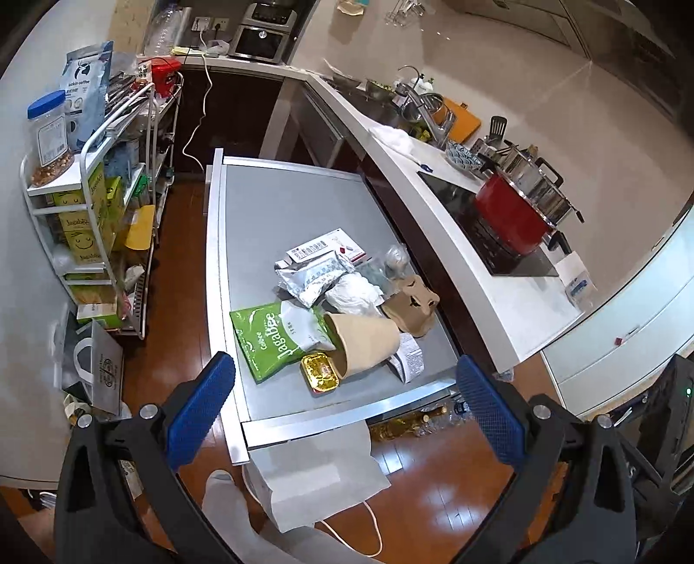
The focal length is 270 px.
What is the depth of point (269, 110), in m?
1.170
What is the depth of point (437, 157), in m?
0.756
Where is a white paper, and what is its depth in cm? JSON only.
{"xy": [307, 480], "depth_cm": 53.5}
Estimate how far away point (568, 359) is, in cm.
163.9
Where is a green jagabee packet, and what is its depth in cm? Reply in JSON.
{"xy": [276, 333], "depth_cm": 30.9}
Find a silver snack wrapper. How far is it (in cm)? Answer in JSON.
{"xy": [309, 280], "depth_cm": 35.8}
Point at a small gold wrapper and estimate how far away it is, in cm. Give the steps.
Location: (319, 371)
Opposite edges: (311, 353), (328, 391)
Apparent size = √((328 − 311)² + (391 − 353)²) = 42 px
Actual size ≈ 4.9 cm
Distance = focal length × actual size ÷ apparent size = 270 × 4.9 ÷ 42 = 31.5 cm
